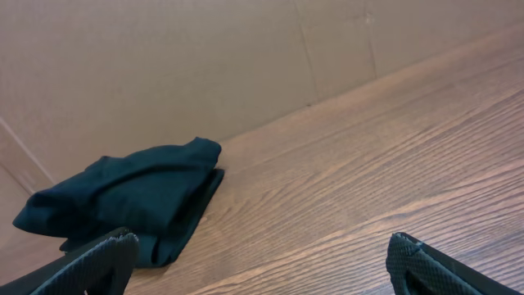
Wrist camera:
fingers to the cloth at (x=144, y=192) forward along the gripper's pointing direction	22.2 centimetres
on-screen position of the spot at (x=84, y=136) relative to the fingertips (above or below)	above
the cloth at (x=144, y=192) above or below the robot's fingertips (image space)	above
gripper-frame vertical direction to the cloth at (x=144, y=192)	down
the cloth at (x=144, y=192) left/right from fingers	16.0 centimetres to the left
